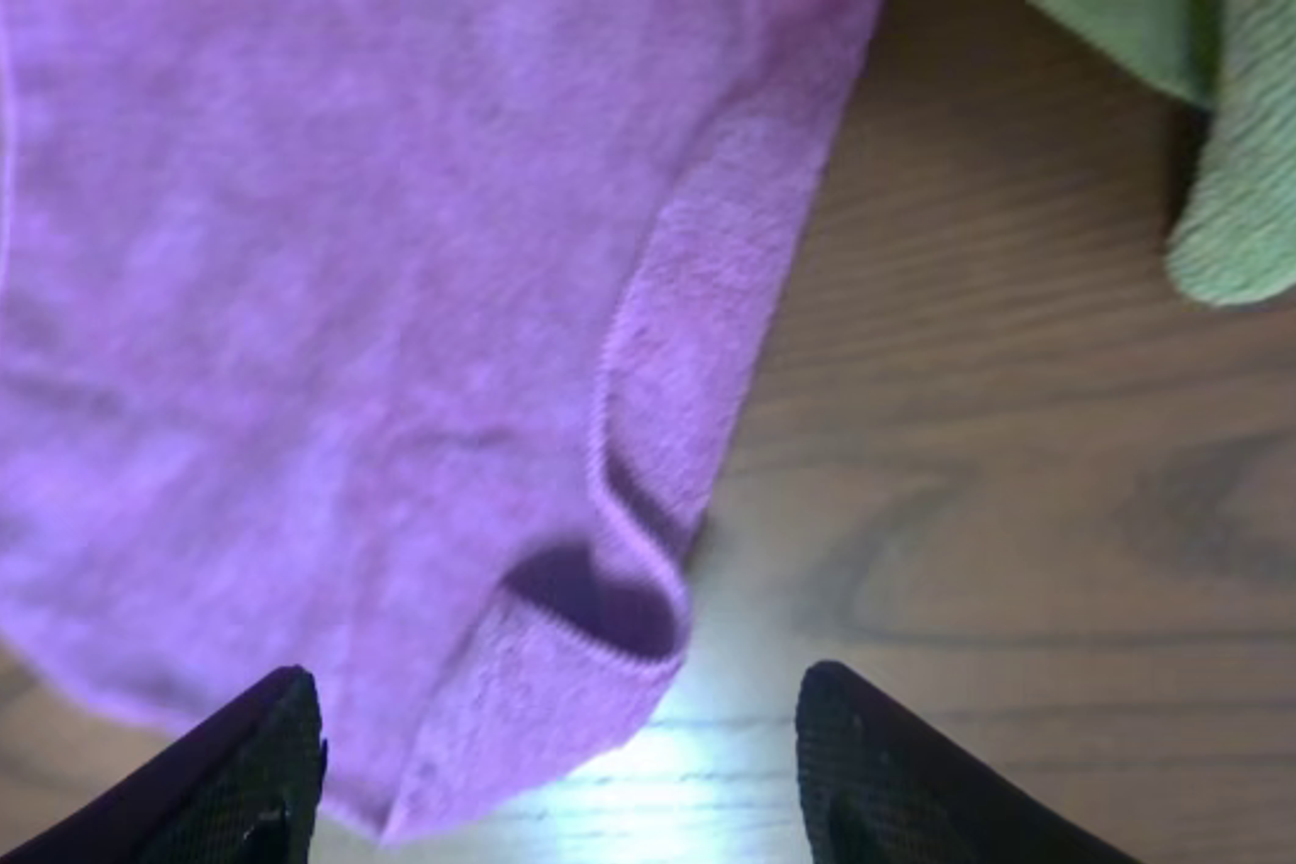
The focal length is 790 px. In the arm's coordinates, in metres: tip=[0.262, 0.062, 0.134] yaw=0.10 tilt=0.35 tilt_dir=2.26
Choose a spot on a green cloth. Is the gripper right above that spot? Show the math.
Green cloth: pixel (1236, 57)
Spot straight below the gripper: (645, 493)
Error right in the image ≈ 0.121 m
Error up in the image ≈ 0.102 m
Image right, in the arm's axes = (cos(yaw), sin(yaw)) = (cos(0.10), sin(0.10)) = (0.995, 0.100)
Image up, in the arm's axes = (-sin(yaw), cos(yaw)) = (-0.100, 0.995)
Move = error right * image right + error up * image up = 0.121 * (0.995, 0.100) + 0.102 * (-0.100, 0.995) = (0.110, 0.114) m
New position = tip + move = (0.262, 0.062) + (0.110, 0.114) = (0.372, 0.176) m
Length of the move = sqrt(0.110^2 + 0.114^2) = 0.158 m
Lined up (within 0.02 m)? 0.158 >= 0.02, so no
